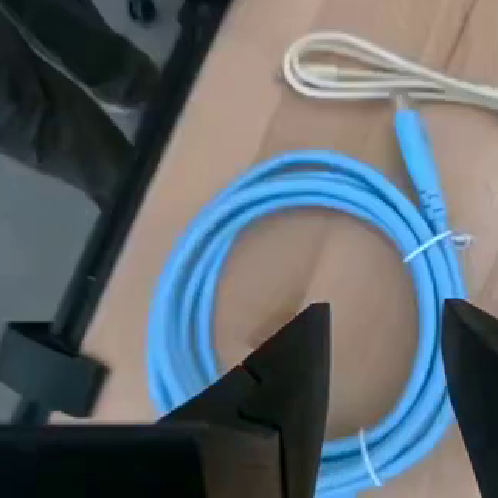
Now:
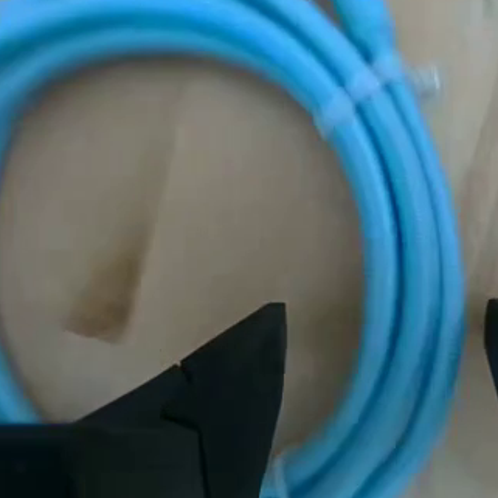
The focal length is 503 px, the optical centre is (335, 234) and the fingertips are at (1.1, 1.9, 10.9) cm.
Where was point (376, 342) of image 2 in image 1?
[419, 372]
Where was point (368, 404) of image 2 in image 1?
[408, 410]
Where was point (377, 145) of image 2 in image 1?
[431, 270]
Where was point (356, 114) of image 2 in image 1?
[422, 253]
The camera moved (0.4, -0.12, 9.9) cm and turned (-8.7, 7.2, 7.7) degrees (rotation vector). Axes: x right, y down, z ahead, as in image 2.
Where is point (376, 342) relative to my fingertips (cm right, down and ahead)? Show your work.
Match in image 1: (419, 372)
Lens distortion: small
Without the rotation = (419, 372) rotated by (8.7, -7.2, -7.7) degrees = (366, 284)
Parallax in y = 284 - 342 = -58 px
Pixels from centre = 284 - 234 = 50 px
Depth = (focal length * move down - pixels from centre * move ahead) / parallax = (503 * (-0.12) - 50 * 9.9) / (-58) = (-60.36 - 495) / (-58) = -555.36 / (-58) = 9.6 cm
Right of the camera = (x - centre x) * depth / focal length = (376 - 335) * 9.6 / 503 = 0.8 cm
Down from the camera = (y - centre y) * depth / focal length = (342 - 234) * 9.6 / 503 = 2.1 cm
From the fingertips = (right, down, depth) - fingertips = (0.8, 2.1, 9.6) - (1.1, 1.9, 10.9) = (-0.3, 0.2, -1.3) cm
Between the fingers? yes
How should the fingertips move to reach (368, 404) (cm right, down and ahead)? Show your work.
Match in image 1: (408, 410)
Lens distortion: small
Without the rotation = (408, 410) rotated by (8.7, -7.2, -7.7) degrees = (360, 320)
Parallax in y = 320 - 404 = -84 px
Pixels from centre = 320 - 234 = 86 px
Depth = (focal length * move down - pixels from centre * move ahead) / parallax = (503 * (-0.12) - 86 * 9.9) / (-84) = (-60.36 - 851.4) / (-84) = -911.76 / (-84) = 10.9 cm
Right of the camera = (x - centre x) * depth / focal length = (368 - 335) * 10.9 / 503 = 0.7 cm
Down from the camera = (y - centre y) * depth / focal length = (404 - 234) * 10.9 / 503 = 3.7 cm
From the fingertips = (right, down, depth) - fingertips = (0.7, 3.7, 10.9) - (1.1, 1.9, 10.9) = (-0.4, 1.8, 0.0) cm
Between the fingers? maybe
